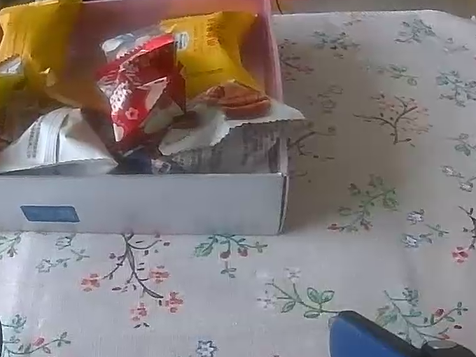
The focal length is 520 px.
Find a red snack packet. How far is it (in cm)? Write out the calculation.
Location: (143, 82)
Edge pixels: (109, 103), (184, 80)
Apparent size = √((184 − 109)² + (103 − 80)²) = 78 px
Actual size ≈ 3.8 cm
Depth = focal length × actual size / apparent size = 520 × 3.8 / 78 = 25.3 cm
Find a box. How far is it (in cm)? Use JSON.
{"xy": [213, 202], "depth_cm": 26.1}
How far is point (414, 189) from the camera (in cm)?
28.8
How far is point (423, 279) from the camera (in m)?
0.246
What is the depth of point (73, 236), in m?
0.290
